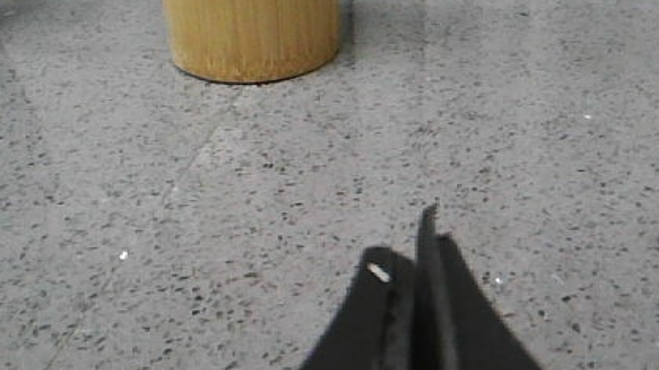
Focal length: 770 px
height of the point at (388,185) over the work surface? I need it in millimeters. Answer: 0 mm
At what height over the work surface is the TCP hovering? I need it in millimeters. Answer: 75 mm
